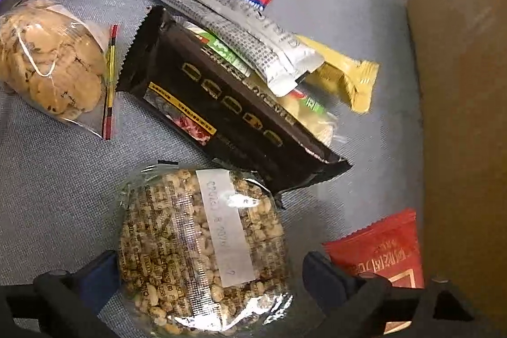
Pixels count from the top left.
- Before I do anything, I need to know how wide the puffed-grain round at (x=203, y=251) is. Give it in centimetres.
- 7.2 centimetres
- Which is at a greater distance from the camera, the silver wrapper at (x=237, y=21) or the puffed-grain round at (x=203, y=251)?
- the silver wrapper
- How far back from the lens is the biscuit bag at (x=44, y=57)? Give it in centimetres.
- 14.4 centimetres
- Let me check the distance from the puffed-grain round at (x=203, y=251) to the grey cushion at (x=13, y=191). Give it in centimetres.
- 10.7 centimetres
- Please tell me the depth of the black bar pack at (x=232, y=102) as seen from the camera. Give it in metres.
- 0.148 metres
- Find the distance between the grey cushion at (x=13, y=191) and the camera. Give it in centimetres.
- 15.4 centimetres
